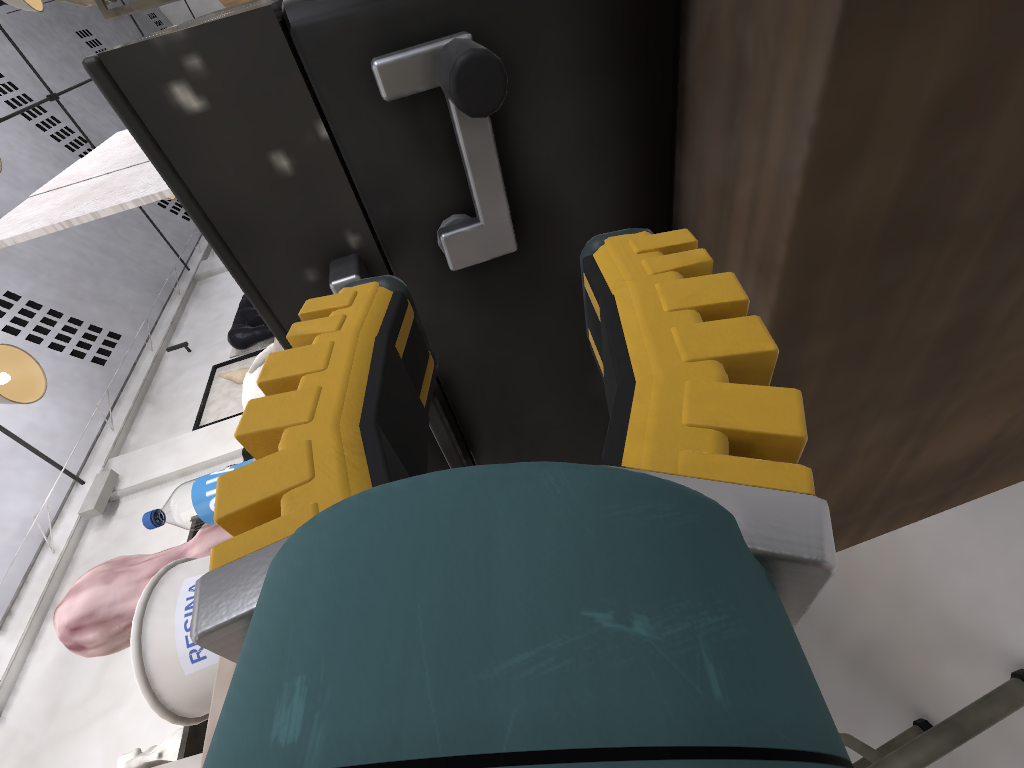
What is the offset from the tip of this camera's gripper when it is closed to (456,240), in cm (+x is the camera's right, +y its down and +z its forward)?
(-1.8, -4.0, 5.6)

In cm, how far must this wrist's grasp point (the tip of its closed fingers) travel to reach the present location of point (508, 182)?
8.8

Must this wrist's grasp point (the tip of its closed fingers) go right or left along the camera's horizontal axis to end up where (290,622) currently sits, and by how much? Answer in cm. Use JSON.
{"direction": "left", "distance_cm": 1.8}

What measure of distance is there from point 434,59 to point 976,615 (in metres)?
0.805

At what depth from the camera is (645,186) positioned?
0.194m

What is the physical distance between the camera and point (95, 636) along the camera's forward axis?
3.851 feet

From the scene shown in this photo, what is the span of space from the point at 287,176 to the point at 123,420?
6.486m

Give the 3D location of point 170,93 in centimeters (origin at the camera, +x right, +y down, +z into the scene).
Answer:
(-9.9, -8.4, 13.6)

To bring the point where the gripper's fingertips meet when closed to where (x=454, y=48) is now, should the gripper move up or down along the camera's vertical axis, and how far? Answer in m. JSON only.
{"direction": "up", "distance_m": 0.076}

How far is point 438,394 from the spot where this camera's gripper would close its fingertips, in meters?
0.126

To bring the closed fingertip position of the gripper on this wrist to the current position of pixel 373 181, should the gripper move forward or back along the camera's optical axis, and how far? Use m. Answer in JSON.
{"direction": "forward", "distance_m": 0.048}

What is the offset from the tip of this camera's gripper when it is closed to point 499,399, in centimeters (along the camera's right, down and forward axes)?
(-0.5, 2.1, 13.4)

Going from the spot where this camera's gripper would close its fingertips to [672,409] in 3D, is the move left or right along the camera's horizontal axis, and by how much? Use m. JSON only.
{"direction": "right", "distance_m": 0.026}

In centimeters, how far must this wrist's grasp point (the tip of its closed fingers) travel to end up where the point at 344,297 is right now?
3.8

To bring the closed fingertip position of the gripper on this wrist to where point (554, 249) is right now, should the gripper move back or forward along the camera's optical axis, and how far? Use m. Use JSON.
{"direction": "forward", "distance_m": 0.084}

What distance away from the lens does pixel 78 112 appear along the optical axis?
856.1 cm

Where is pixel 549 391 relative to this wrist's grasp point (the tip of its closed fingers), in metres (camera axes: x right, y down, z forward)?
(0.023, 0.017, 0.140)

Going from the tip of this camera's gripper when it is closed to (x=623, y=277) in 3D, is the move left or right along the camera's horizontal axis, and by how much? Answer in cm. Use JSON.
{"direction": "right", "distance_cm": 2.5}

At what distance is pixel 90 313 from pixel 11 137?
346.1 centimetres

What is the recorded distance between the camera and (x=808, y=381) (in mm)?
202
